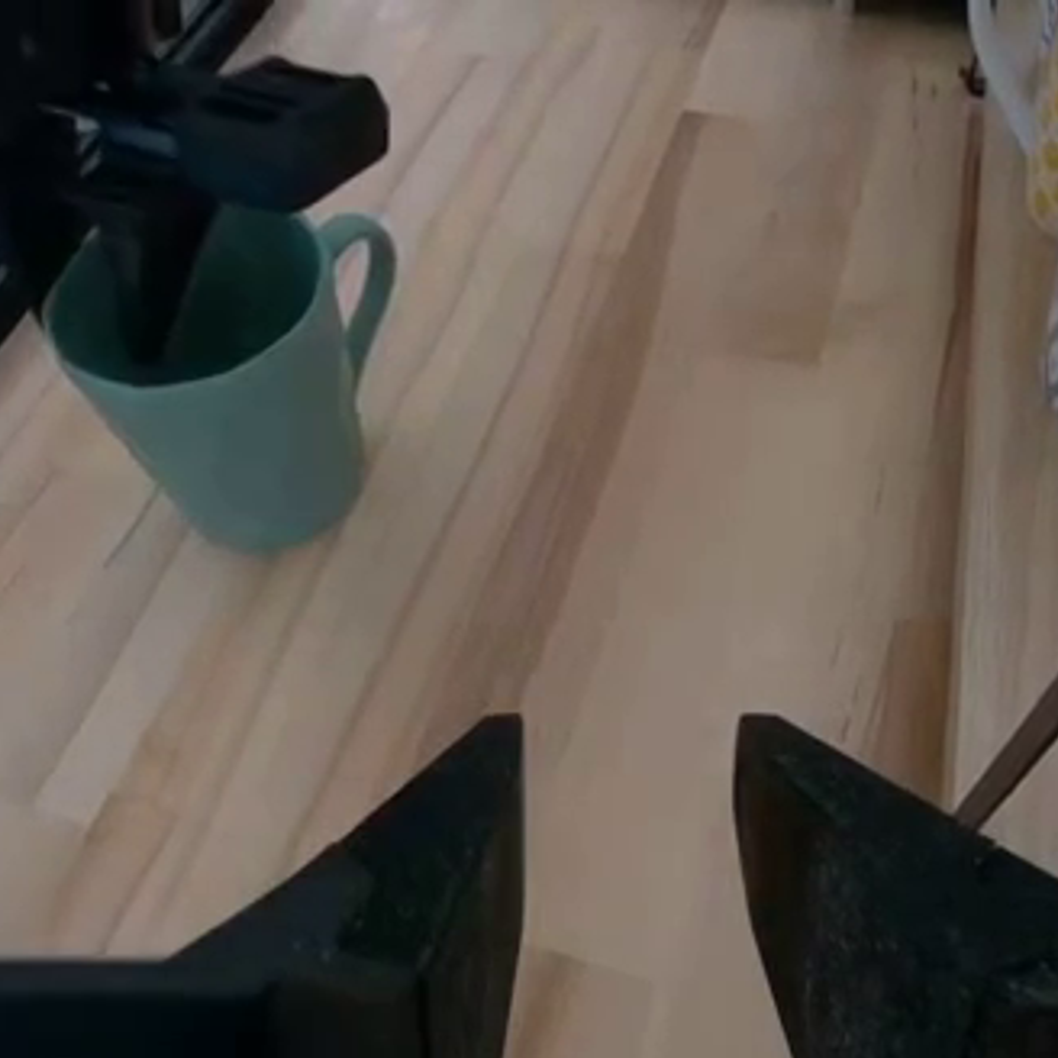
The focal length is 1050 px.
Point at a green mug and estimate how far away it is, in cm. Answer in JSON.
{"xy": [240, 385], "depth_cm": 30.1}
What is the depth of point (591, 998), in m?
0.295
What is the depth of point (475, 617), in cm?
36.2
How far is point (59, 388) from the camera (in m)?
0.433
